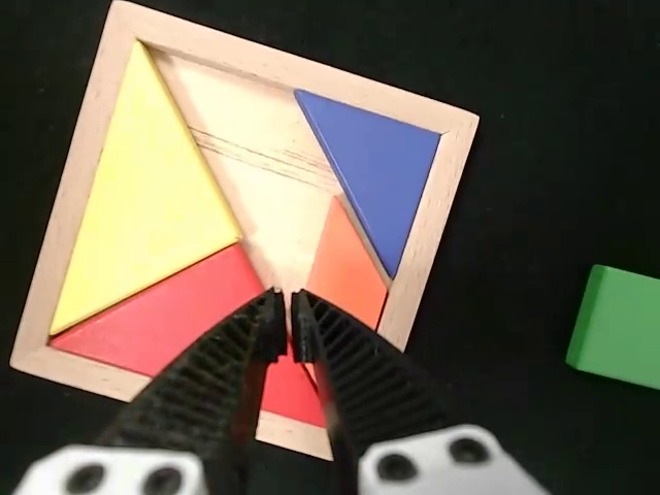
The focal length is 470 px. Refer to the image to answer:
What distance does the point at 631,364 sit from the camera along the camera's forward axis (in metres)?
0.15

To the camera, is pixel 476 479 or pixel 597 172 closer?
pixel 476 479

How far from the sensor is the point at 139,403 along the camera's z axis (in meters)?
0.09

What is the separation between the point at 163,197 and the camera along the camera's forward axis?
14.8 cm

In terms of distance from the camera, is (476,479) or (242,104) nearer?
(476,479)

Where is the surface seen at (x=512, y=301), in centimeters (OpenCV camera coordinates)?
(6.3, 2.1, 15.8)

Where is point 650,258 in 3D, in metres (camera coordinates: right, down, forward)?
(0.110, 0.006, 0.158)

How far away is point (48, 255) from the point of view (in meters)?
0.15

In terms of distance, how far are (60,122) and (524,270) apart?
0.16m

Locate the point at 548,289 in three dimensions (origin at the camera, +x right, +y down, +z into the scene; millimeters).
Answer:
(75, 16, 158)

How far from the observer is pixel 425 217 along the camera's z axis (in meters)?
0.15

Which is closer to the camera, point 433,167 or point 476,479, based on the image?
point 476,479

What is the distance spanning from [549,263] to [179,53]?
0.454 feet

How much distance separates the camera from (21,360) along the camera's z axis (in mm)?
151

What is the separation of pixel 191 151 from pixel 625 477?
0.602ft

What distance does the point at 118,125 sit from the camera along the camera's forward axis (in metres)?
0.15

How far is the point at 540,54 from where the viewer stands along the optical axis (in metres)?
0.15

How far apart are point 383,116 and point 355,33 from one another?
3.0 centimetres

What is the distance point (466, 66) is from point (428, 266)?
0.07 m

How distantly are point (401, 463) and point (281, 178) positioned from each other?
0.10 metres

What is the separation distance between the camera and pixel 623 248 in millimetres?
158
